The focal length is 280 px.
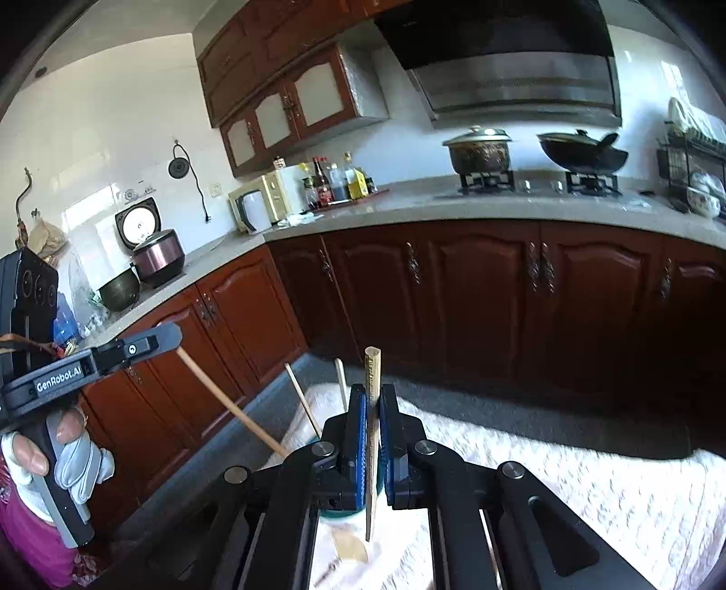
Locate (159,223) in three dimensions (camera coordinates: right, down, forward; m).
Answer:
(-1.102, -0.537, 1.136)

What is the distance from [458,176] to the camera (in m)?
1.13

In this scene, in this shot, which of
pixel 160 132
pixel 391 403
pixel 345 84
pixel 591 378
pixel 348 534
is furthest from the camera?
pixel 160 132

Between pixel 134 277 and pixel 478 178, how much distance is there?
1523 millimetres

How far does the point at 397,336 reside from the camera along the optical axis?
1.16m

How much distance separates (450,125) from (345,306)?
988 millimetres

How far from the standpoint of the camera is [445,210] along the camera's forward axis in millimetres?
737

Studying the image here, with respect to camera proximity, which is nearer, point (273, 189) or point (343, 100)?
point (343, 100)

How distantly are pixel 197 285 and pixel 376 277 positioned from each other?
2.503 ft

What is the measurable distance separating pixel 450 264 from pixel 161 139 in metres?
1.80

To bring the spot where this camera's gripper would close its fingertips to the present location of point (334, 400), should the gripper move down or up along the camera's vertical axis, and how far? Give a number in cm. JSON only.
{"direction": "down", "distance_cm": 10.9}

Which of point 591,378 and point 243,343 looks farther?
point 243,343

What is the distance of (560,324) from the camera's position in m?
0.72

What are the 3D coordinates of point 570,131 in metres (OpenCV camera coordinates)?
(0.853, -0.798, 0.716)

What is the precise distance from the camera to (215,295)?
1.12 m

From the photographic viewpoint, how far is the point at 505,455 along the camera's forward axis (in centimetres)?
32.4

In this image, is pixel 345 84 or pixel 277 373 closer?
pixel 345 84

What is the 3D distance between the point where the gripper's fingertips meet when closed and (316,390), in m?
0.46

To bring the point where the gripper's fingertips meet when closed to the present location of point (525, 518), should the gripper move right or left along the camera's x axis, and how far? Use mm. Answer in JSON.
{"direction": "right", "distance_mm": 37}

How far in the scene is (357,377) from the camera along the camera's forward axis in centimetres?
141.5

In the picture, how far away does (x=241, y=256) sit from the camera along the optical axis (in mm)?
1203

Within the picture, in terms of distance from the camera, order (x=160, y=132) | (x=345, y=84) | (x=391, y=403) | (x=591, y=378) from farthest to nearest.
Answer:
(x=160, y=132) → (x=345, y=84) → (x=591, y=378) → (x=391, y=403)

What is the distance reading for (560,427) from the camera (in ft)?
2.74

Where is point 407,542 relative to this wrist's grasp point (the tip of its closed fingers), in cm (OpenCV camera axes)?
(5.7, 26.3, 16.7)

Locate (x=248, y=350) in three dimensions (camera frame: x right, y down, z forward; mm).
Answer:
(-575, 131, 1302)

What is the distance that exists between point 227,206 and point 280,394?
1.25 metres

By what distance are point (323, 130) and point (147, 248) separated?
3.136 ft
